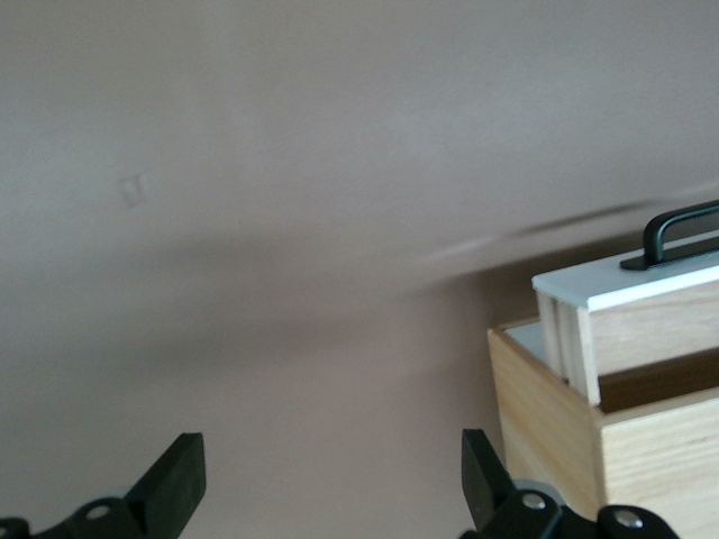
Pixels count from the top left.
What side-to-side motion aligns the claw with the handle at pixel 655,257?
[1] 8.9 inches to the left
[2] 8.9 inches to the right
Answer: [2]
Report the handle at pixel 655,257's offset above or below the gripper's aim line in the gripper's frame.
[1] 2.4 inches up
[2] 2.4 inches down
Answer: [1]
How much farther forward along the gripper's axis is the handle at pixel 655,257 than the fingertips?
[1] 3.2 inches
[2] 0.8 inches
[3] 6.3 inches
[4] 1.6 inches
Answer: [3]
